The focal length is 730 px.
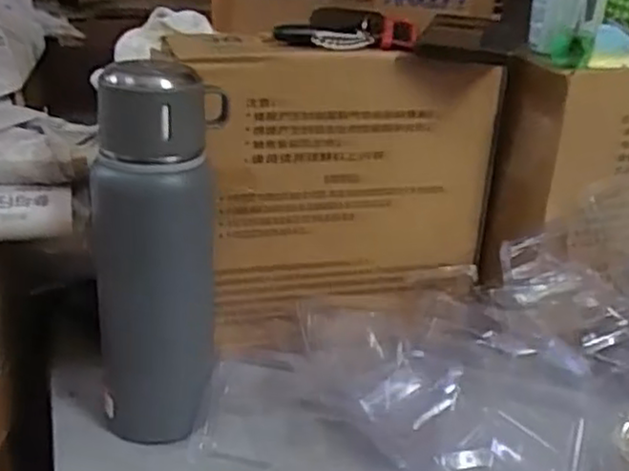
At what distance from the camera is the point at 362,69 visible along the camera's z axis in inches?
23.74

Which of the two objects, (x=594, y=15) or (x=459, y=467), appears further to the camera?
(x=594, y=15)

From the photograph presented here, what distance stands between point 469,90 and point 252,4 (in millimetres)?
365

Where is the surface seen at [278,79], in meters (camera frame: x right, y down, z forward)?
(-0.028, -0.121, 0.569)

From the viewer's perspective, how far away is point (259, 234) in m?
0.630

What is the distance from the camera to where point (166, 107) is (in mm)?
456

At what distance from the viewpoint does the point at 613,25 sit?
675 millimetres

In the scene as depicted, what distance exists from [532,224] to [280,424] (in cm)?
26.9

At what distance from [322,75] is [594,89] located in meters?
0.222

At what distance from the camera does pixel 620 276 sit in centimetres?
64.8

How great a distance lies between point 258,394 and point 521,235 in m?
0.263

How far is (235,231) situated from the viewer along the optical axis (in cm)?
62.4

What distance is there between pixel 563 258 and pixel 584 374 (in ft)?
0.354

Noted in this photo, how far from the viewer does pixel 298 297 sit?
0.665 meters

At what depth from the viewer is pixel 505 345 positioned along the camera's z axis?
59.1cm

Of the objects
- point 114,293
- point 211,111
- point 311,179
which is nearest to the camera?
point 211,111

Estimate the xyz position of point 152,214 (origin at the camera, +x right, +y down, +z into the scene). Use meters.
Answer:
(-0.111, -0.015, 0.504)

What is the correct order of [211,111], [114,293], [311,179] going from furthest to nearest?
1. [311,179]
2. [114,293]
3. [211,111]

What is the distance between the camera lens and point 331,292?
2.204 feet

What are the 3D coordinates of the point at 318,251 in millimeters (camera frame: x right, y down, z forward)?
(3, 14, 653)

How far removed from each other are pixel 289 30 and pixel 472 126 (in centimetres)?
17.9

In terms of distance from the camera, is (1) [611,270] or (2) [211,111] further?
(1) [611,270]
